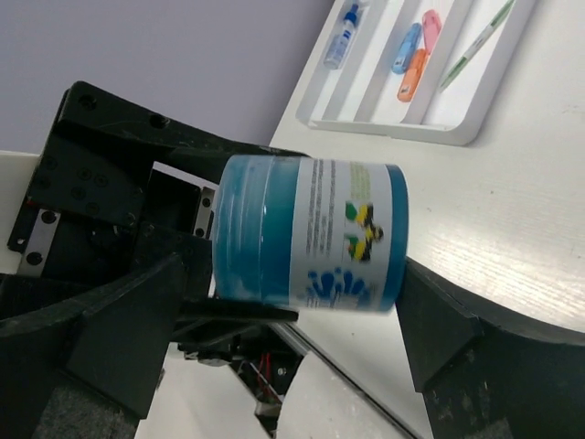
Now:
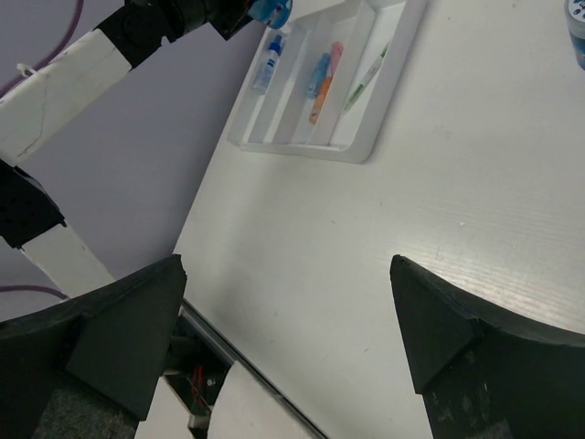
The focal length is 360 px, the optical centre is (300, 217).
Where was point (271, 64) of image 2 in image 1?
[346, 36]
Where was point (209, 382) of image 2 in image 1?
[280, 371]
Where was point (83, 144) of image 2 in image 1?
hidden
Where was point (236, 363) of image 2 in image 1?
[309, 354]
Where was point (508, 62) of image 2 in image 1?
out of view
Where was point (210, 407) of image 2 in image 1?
[280, 397]
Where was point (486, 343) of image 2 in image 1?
on the gripper
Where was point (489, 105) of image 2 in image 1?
out of view
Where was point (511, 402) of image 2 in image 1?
on the gripper
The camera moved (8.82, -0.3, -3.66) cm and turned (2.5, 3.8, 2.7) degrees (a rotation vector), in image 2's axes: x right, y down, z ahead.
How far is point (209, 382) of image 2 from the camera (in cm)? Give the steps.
In image 1: (280, 371)
Lens distortion: small
With the camera's turn undone = (280, 371) rotated by (-2.5, -3.8, -2.7) degrees = (263, 392)
Disparity in x = 263 − 209 = 54 px
Pixels from centre = 263 − 300 = -37 px
Depth = (focal length × move right − pixels from centre × move ahead) / disparity = (360 × 8.82 − (-37) × (-3.66)) / 54 = (3175.2 − 135.42) / 54 = 3039.78 / 54 = 56.3 cm
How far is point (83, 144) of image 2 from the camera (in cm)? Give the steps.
In image 1: hidden, so can't triangulate
Depth ≈ 70.5 cm
